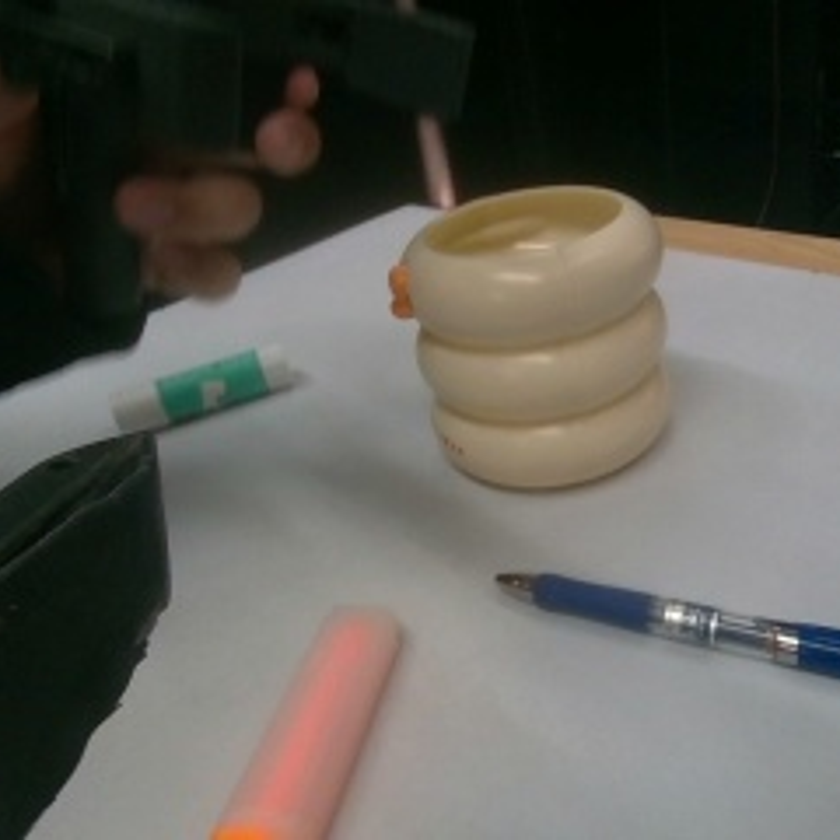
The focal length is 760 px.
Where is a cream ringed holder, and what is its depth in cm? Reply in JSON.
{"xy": [551, 330], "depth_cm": 26.6}
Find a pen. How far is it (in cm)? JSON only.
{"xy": [733, 631], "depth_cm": 22.5}
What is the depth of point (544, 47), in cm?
149.2
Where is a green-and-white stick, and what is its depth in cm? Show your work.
Position in the image: (204, 383)
Endpoints: (117, 416), (284, 363)
Apparent size = √((284 − 117)² + (416 − 363)²) = 175 px
Real size ≈ 9.3 cm
Distance = focal length × real size ÷ apparent size = 760 × 9.3 ÷ 175 = 40.4 cm
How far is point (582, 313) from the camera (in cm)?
26.4
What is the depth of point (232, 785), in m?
0.220
